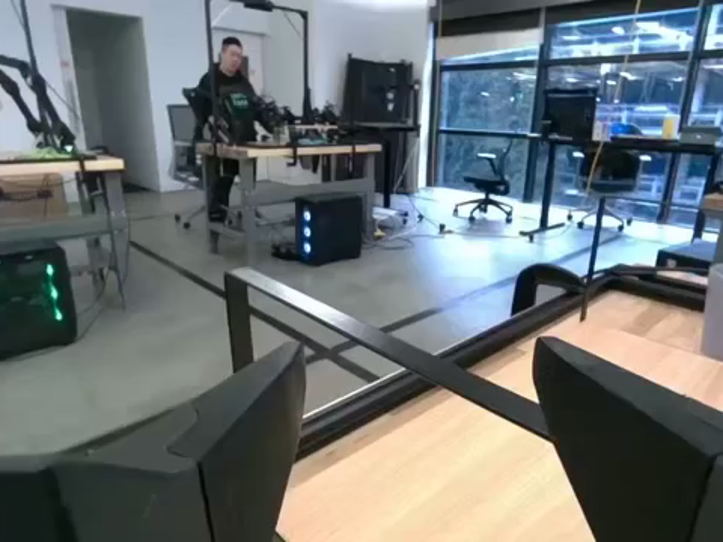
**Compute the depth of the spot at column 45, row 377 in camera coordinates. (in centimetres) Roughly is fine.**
Somewhere near 210 centimetres.

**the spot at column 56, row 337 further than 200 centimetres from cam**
Yes.

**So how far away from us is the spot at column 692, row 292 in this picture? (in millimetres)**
Maybe 682 millimetres.

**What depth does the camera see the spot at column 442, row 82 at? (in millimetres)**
Estimated at 4855 millimetres.

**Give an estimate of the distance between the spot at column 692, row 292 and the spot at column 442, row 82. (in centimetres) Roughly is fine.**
I get 460 centimetres.

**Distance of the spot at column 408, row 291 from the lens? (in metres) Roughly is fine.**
I'd say 2.96 metres.

